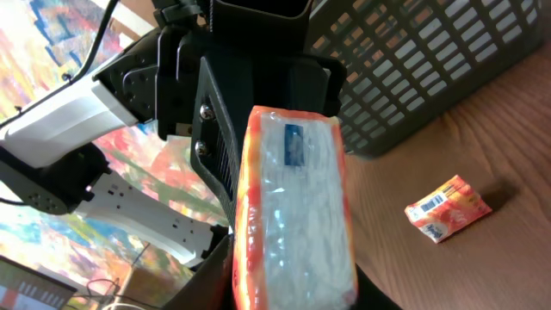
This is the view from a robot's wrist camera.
| sensor-to-surface at x=137, y=158 distance | 111.4 centimeters |
| the surface at x=137, y=158 to the surface at x=204, y=240 dist | 79.0 centimeters |
| the surface at x=173, y=279 z-depth | 158.6 centimeters |
| real distance the surface at x=382, y=128 to the surface at x=358, y=136 | 4.0 centimeters |
| the surface at x=288, y=289 distance from viewpoint | 5.5 centimeters |
| depth at the surface at x=358, y=136 | 47.4 centimeters |
